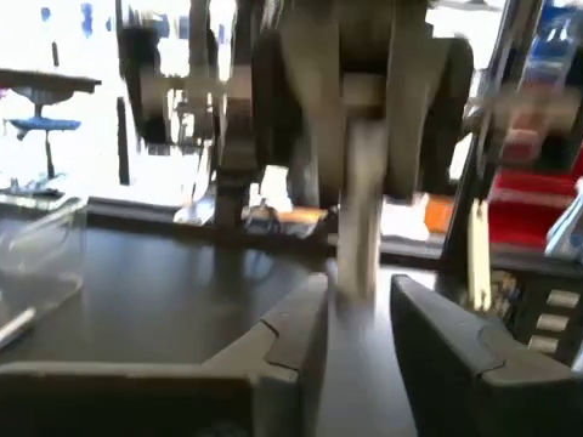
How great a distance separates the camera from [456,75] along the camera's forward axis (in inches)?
5.12

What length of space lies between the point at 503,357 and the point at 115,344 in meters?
0.401

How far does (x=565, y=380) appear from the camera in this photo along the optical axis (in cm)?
3.7

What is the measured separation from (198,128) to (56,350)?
1.045 ft

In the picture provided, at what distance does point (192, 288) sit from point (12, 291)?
18.2cm

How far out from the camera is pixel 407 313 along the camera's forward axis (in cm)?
8.5

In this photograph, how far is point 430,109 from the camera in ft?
0.433

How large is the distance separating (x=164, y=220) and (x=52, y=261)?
0.732 ft

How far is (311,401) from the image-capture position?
77 millimetres

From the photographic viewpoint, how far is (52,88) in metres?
2.022

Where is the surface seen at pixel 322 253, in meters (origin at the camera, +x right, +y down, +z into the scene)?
(0.049, 0.054, 0.616)

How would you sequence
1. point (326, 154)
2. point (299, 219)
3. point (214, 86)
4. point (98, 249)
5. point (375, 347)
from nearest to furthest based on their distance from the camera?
point (326, 154), point (214, 86), point (375, 347), point (98, 249), point (299, 219)

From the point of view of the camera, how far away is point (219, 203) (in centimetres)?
61.2

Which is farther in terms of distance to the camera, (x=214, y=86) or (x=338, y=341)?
(x=338, y=341)

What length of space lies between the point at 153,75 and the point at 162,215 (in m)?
0.510

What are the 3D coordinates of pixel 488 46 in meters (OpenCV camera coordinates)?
(0.251, -0.218, 0.485)

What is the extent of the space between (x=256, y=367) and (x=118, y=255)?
0.552 metres

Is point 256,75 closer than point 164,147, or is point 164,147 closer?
point 256,75

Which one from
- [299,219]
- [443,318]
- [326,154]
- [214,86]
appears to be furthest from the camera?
[299,219]

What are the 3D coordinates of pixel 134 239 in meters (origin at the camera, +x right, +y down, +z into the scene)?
(-0.239, 0.033, 0.612)

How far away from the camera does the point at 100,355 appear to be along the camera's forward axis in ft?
1.227

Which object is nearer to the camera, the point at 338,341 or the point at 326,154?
the point at 326,154

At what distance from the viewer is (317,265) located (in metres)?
0.589
